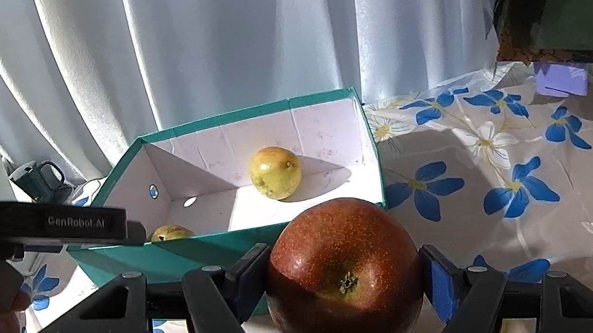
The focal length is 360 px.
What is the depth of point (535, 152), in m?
0.414
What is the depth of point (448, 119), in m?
0.521
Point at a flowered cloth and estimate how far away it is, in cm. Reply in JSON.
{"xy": [520, 183], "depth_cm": 38.0}
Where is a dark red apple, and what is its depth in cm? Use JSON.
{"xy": [344, 273], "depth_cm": 10.9}
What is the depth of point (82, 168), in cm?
55.4
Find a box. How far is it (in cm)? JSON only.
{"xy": [185, 174], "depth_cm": 45.4}
